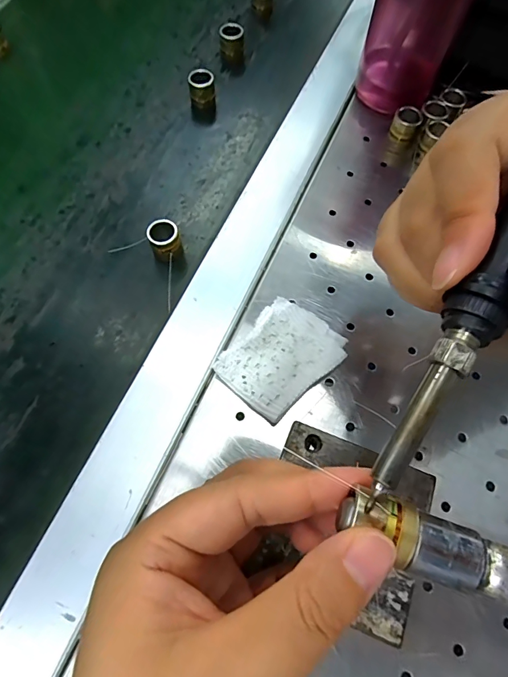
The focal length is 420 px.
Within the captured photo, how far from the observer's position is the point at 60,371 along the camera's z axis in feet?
0.798

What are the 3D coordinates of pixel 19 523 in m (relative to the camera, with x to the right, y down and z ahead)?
(-0.119, 0.094, 0.211)

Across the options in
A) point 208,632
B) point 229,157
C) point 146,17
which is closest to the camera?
point 208,632

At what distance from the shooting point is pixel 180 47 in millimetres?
362

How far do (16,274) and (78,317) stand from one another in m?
0.057

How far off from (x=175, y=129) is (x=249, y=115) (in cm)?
6.0

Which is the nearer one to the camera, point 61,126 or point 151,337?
point 151,337

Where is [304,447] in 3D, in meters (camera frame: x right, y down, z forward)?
(0.026, 0.056, 0.215)

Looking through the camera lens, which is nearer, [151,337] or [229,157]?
[151,337]

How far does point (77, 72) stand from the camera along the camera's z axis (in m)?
0.351

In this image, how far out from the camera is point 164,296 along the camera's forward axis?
260mm

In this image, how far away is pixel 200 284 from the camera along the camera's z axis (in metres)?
0.419

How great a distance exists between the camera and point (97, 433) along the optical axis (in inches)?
8.95

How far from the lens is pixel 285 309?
24.8 cm

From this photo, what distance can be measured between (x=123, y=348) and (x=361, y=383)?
143 mm

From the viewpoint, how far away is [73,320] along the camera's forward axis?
0.842 ft

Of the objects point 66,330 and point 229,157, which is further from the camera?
point 229,157

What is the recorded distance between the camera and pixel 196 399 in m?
0.235

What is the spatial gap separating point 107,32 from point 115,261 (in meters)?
0.263

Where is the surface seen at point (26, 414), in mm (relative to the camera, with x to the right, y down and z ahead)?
(-128, 43, 235)

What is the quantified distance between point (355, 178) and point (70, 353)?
22.6cm

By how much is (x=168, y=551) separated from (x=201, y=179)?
251 millimetres

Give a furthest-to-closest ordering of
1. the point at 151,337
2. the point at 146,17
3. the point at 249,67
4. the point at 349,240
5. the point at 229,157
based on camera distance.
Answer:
the point at 146,17, the point at 249,67, the point at 229,157, the point at 349,240, the point at 151,337
